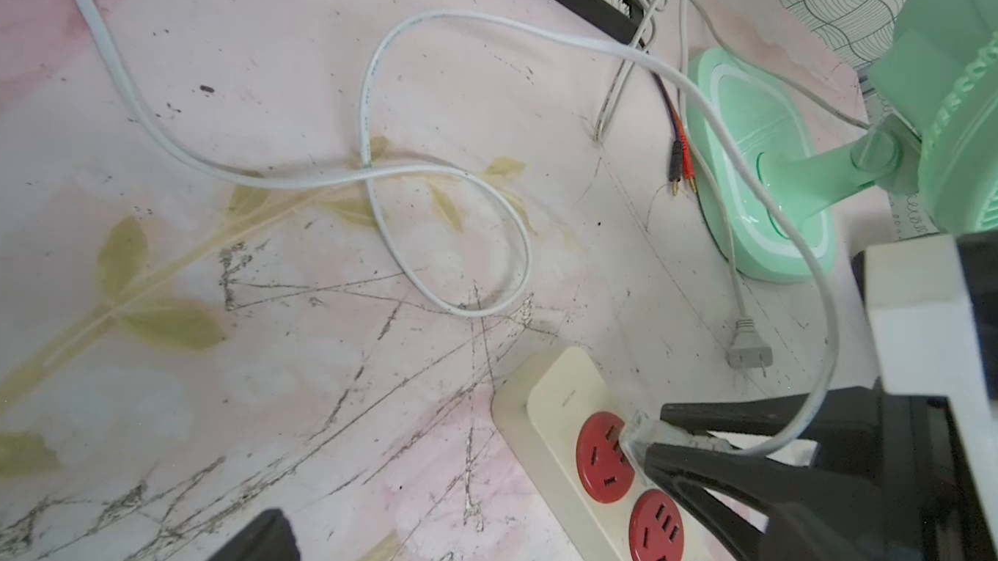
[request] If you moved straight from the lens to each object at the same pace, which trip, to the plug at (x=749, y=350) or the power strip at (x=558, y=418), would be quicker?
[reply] the power strip
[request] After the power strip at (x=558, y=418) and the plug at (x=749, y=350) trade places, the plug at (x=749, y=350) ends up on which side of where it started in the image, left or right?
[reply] left
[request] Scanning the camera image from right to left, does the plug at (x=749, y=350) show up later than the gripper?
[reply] no
